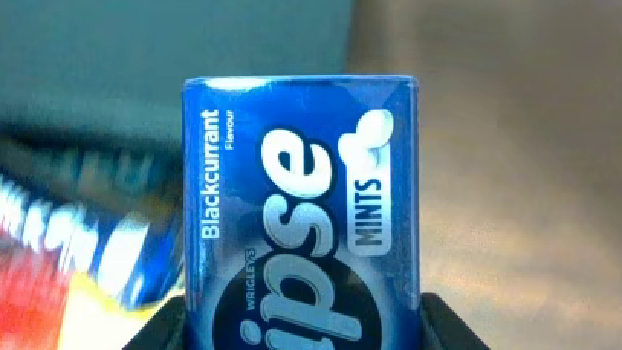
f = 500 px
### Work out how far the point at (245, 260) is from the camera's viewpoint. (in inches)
The camera is 3.0 in from the point at (245, 260).

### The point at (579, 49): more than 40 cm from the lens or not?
No

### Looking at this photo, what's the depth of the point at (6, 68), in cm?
That's 19.1 cm.

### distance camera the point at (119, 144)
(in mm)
Its depth is about 207 mm.

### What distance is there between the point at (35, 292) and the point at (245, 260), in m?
I'd say 0.163 m.

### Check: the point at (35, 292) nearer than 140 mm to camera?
No

